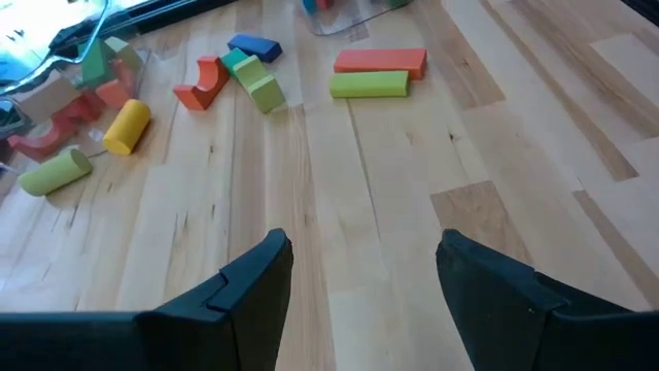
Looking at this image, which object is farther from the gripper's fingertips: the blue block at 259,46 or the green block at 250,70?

The blue block.

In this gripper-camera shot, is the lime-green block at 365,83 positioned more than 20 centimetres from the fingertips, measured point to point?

Yes.

